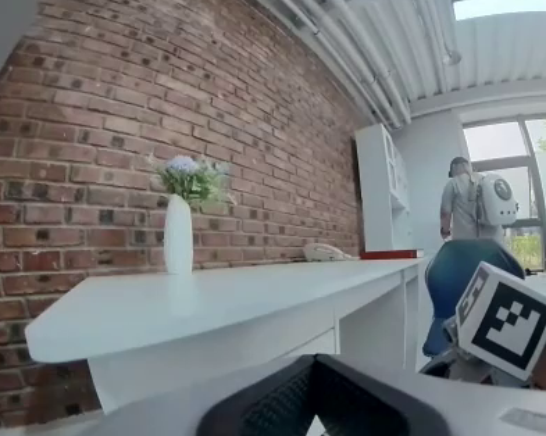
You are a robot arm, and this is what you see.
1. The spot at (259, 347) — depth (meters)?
Roughly 0.208 meters.
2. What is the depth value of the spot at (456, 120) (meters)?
Roughly 2.123 meters.
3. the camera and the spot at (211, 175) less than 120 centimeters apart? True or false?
True.
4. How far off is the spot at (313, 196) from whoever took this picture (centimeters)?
Roughly 131.3 centimeters.
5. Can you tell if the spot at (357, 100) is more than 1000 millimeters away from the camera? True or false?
True.
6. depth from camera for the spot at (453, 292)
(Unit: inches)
Roughly 27.8 inches.
